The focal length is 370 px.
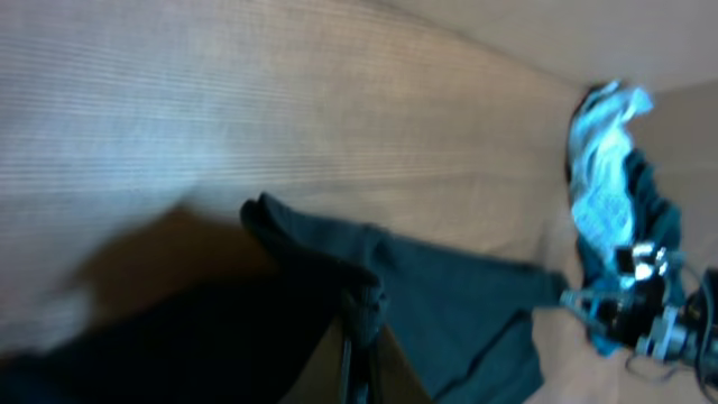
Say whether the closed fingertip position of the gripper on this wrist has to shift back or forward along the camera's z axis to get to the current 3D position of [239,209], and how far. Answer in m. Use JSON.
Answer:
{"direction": "forward", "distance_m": 0.156}

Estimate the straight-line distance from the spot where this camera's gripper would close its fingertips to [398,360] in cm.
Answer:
2.9

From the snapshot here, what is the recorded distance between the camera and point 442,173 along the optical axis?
402 millimetres

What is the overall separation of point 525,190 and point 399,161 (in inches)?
10.91

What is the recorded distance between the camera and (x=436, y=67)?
1.279ft

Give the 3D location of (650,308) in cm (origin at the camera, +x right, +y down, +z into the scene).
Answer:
(34.8, 12.6, 43.3)

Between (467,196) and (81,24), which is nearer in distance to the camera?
(81,24)

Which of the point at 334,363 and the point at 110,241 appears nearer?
the point at 334,363

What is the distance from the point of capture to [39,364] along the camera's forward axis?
18.3 cm

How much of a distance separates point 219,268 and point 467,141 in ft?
1.033

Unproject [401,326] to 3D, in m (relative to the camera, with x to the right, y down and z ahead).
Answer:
(0.040, 0.123, 0.363)

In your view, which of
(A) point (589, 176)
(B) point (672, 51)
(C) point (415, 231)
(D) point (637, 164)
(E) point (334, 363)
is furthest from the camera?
(D) point (637, 164)

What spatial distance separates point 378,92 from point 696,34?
46.3 cm

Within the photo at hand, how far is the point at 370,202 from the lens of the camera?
332mm

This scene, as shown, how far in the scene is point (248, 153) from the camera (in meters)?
0.254

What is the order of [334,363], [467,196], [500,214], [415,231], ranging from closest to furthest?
[334,363] < [415,231] < [467,196] < [500,214]

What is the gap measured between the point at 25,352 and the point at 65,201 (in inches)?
3.04

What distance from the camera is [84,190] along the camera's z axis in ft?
0.636

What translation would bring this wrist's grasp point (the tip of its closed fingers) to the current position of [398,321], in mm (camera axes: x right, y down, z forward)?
(39, 84, 265)

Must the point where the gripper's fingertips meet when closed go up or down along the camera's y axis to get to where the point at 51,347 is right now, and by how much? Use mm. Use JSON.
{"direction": "down", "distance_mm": 41}

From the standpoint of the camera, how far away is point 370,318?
85mm

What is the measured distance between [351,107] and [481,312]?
12.17 inches

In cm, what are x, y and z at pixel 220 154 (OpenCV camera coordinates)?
(-9.3, -3.2, 24.2)

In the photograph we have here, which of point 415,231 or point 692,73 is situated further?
point 692,73

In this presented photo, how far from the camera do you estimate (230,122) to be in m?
0.245

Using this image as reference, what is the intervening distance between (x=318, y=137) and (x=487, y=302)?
1.027ft

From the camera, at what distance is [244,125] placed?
0.252 metres
